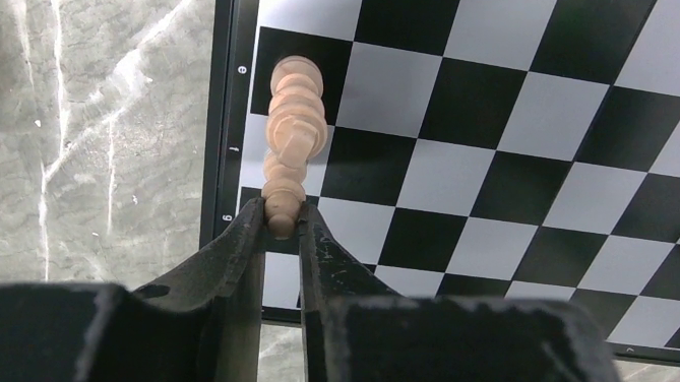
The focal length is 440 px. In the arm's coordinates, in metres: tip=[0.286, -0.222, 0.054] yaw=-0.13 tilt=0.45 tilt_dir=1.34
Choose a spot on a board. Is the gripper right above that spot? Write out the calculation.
Board: at (504, 107)
Going straight down, the gripper lands at: (285, 211)
Offset right in the image ≈ 0.081 m
Offset up in the image ≈ 0.030 m
Image right, in the arm's axes = (cos(yaw), sin(yaw)) = (cos(-0.13), sin(-0.13)) = (0.992, -0.130)
Image up, in the arm's axes = (-sin(yaw), cos(yaw)) = (0.130, 0.992)
Move = offset right × image right + offset up × image up = 0.081 × (0.992, -0.130) + 0.030 × (0.130, 0.992) = (0.084, 0.019) m
Goal = tip + move = (0.286, -0.222) + (0.084, 0.019) = (0.370, -0.203) m
Distance to move = √(0.084² + 0.019²) = 0.086 m
Lined up (within 0.02 m)? 0.086 ≥ 0.02, so no
